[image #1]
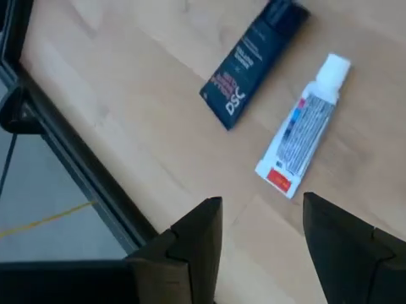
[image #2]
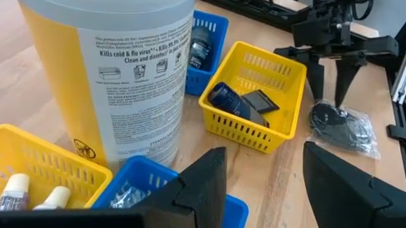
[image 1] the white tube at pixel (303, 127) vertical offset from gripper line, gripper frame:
Up: 0.010 m.
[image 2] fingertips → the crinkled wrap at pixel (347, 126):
0.325 m.
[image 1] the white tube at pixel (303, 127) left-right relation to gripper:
Right.
